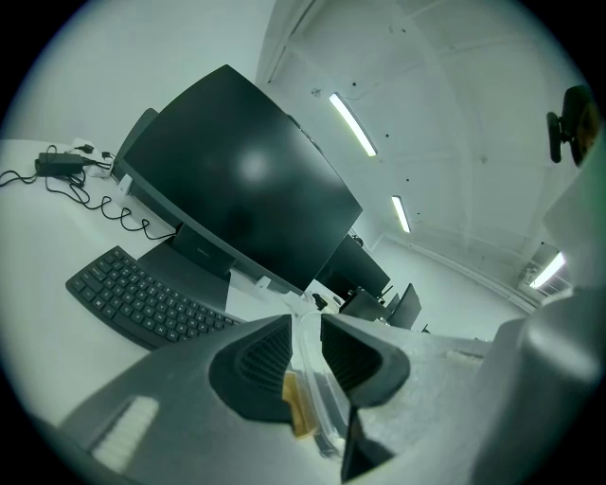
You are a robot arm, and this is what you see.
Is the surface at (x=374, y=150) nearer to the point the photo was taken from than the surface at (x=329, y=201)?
No
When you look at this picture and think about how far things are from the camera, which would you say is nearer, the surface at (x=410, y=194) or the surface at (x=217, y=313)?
The surface at (x=217, y=313)
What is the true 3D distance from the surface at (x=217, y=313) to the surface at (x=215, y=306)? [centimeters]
2.6 centimeters
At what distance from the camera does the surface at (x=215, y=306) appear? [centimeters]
26.3 centimeters
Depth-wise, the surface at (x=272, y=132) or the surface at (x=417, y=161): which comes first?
The surface at (x=272, y=132)
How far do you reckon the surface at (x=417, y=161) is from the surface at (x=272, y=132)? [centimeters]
296.0 centimeters
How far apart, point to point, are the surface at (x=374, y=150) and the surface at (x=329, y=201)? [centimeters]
230.4 centimeters
